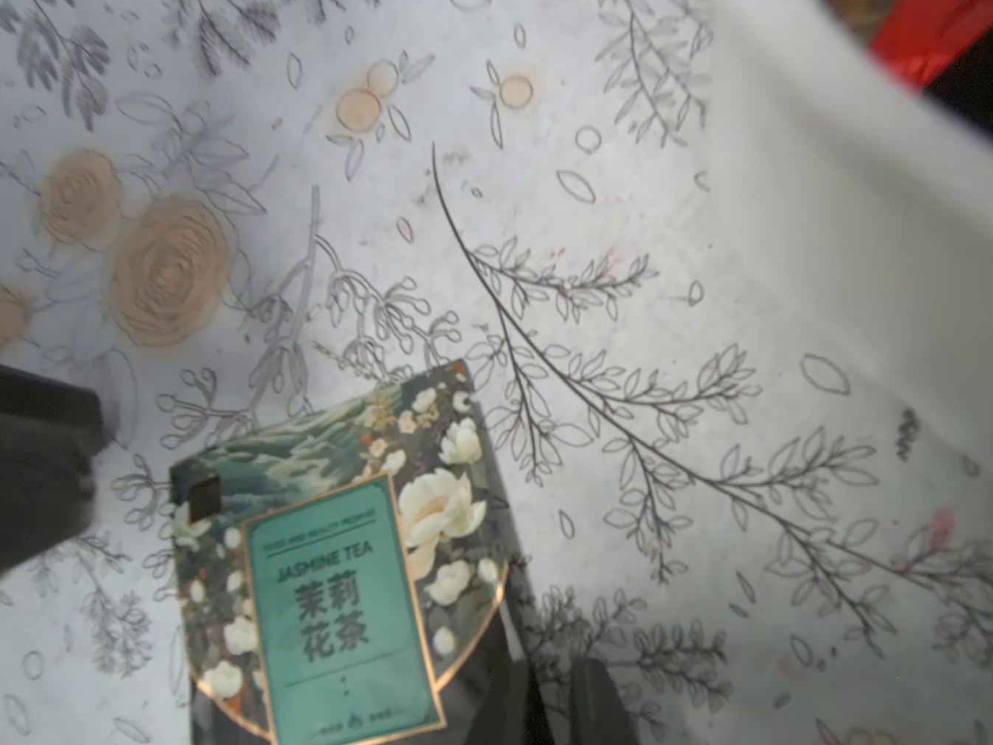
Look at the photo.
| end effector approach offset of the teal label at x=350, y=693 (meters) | 0.005 |
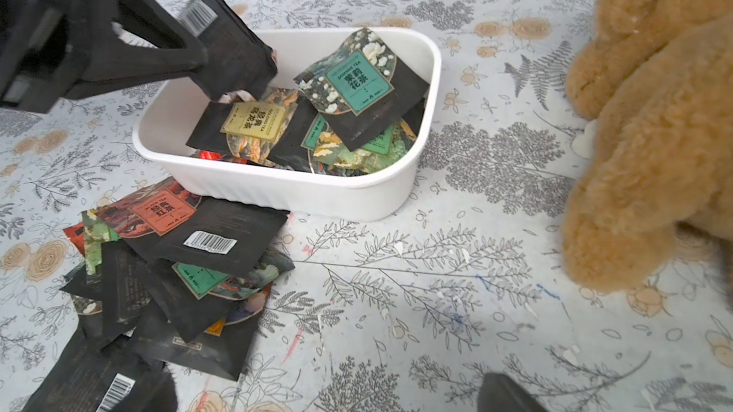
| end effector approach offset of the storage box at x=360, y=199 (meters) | 0.145 |
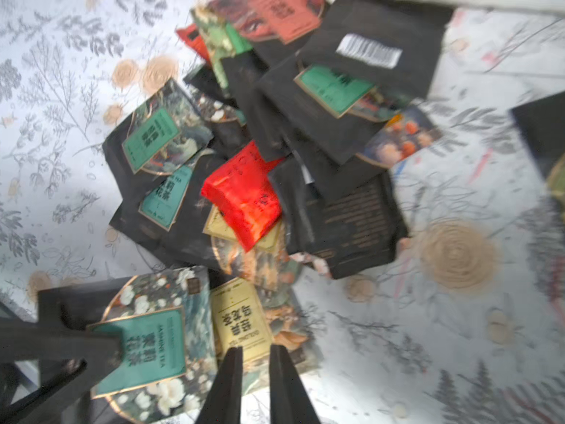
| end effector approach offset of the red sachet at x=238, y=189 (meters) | 0.090 |
